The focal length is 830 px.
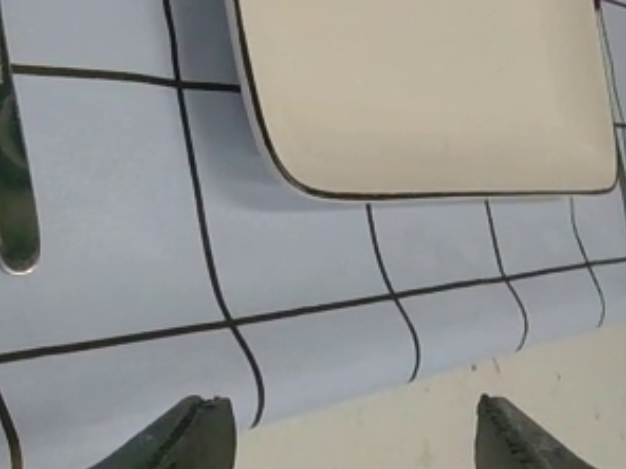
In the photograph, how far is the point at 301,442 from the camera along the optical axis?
0.290 m

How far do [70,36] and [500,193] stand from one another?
0.604 feet

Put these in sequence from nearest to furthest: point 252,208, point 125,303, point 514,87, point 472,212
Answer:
point 125,303 → point 252,208 → point 472,212 → point 514,87

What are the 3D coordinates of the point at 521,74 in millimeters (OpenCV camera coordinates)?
(104, -79, 417)

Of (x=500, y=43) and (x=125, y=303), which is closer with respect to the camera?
(x=125, y=303)

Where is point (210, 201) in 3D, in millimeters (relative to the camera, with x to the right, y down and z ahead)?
(-34, -10, 281)

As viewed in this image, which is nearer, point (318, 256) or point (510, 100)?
point (318, 256)

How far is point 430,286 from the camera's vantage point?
0.347 m

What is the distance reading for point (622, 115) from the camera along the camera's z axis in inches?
20.33

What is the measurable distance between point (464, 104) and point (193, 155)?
14.9cm

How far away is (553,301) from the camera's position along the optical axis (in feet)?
1.330

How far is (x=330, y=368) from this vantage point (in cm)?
29.1

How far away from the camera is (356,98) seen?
0.327m

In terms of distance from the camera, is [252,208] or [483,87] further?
[483,87]

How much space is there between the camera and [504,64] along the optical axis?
0.408m

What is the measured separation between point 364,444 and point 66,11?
0.182 metres

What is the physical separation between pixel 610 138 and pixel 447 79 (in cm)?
11.7

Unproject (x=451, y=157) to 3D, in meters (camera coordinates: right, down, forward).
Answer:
(0.060, -0.033, 0.363)

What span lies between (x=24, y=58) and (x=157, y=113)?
4.4 centimetres

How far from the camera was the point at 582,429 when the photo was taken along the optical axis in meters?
0.422

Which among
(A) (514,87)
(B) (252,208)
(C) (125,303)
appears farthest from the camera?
(A) (514,87)

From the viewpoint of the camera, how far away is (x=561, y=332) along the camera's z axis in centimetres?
40.9

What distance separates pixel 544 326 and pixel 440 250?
2.99 inches
